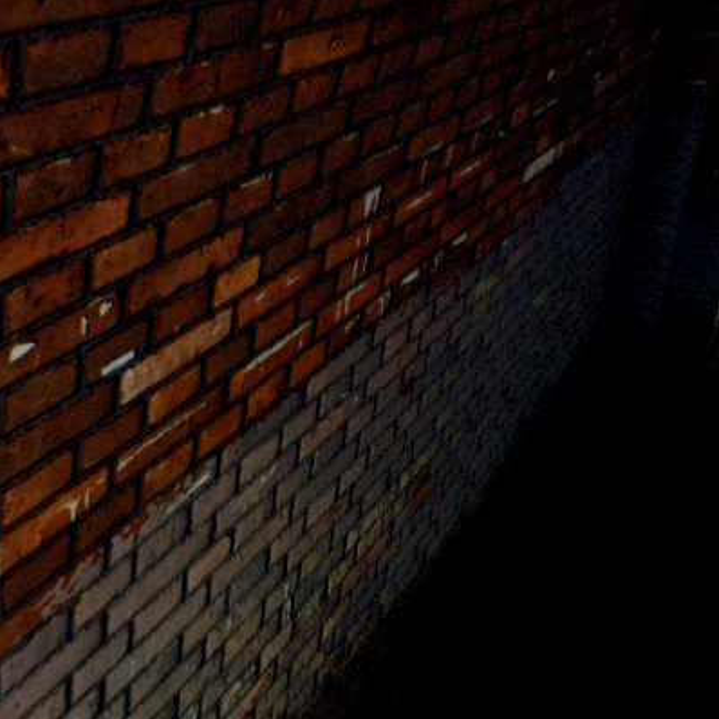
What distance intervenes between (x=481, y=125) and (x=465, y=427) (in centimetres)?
121

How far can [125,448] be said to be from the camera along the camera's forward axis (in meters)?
1.19

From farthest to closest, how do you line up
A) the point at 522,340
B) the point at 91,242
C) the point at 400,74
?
the point at 522,340
the point at 400,74
the point at 91,242

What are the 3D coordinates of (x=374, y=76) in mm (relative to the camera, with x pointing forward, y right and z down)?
(1573, 28, -725)

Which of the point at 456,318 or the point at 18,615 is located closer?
the point at 18,615

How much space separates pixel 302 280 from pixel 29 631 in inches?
41.0

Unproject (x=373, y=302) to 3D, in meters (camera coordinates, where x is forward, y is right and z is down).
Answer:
(1.86, 0.03, -0.17)

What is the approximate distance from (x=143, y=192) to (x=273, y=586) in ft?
3.96

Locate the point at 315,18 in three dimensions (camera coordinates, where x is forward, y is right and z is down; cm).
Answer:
(131, -11, -74)

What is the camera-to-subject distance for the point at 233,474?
1.49m

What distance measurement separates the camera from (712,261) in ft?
26.5

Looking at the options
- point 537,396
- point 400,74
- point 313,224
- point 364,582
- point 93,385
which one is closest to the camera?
point 93,385

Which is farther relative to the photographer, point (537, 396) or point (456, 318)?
point (537, 396)

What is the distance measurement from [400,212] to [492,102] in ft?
2.09

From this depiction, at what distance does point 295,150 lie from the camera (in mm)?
1405

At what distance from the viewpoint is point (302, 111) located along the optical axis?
1383 millimetres

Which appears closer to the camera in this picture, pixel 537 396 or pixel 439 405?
pixel 439 405

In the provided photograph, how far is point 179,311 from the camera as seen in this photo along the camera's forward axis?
1231 millimetres

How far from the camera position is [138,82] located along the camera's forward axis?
39.3 inches

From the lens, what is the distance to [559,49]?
2542 millimetres

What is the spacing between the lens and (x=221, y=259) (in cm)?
129

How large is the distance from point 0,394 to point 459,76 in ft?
5.46

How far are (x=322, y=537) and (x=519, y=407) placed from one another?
5.22ft
